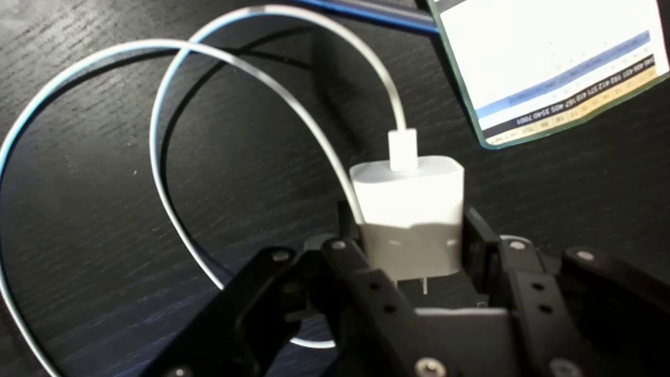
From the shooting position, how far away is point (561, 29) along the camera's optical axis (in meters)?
0.195

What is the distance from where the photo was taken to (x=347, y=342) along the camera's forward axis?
0.328 ft

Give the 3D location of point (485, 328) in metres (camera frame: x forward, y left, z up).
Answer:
(0.091, -0.035, -0.033)

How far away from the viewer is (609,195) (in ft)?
0.747

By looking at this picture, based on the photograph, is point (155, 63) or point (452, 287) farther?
point (452, 287)

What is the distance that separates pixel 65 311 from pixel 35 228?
5.6cm

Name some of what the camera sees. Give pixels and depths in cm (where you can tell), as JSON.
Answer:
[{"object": "white cable", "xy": [154, 125]}, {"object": "white charger", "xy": [411, 201], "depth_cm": 15.1}, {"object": "metal prongs", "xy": [425, 285]}]

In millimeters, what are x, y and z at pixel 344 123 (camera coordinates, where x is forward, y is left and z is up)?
(209, -4, 36)

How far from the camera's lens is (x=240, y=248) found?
9.01 inches

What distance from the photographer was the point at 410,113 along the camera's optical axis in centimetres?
20.9

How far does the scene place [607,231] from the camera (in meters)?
0.235

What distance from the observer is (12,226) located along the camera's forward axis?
8.64 inches

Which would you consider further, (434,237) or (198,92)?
(198,92)

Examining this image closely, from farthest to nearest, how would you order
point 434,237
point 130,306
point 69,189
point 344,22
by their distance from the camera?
point 130,306
point 69,189
point 344,22
point 434,237

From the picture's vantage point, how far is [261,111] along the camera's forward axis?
20.5cm

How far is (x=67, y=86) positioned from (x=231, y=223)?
0.109 meters

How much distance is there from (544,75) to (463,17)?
0.174 feet

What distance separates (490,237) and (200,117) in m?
0.155
